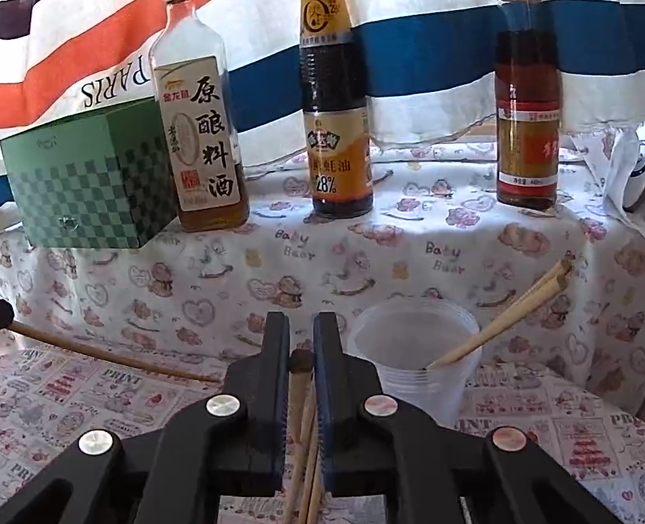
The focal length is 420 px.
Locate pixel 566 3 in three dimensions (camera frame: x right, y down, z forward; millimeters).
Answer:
(207, -205, 249)

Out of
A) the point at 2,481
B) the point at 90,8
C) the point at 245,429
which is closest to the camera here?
the point at 245,429

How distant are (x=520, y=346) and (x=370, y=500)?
0.215 meters

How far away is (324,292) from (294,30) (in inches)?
9.99

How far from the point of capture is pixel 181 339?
0.439 meters

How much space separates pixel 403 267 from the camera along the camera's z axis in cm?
36.1

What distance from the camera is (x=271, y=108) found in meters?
0.395

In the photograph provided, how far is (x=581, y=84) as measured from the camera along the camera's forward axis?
279 mm

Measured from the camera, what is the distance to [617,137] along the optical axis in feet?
1.015

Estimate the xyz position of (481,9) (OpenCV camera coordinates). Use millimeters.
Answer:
(149, -222, 304)

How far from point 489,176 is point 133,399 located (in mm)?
444

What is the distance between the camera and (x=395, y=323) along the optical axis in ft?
1.096

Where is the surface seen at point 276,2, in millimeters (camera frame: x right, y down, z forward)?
(-42, -245, 337)

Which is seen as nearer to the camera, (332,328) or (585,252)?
(332,328)

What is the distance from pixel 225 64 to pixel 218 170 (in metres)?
0.101

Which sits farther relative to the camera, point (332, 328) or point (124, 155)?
point (124, 155)

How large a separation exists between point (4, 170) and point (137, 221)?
0.264 metres

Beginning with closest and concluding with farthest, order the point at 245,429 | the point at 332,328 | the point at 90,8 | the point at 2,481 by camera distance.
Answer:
the point at 245,429 < the point at 332,328 < the point at 2,481 < the point at 90,8

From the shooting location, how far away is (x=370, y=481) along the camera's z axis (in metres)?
0.071

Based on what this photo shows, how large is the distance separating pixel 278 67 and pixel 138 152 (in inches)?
6.32

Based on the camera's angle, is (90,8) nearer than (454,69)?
No

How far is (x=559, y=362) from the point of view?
37.8 centimetres

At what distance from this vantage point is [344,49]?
1.050 ft
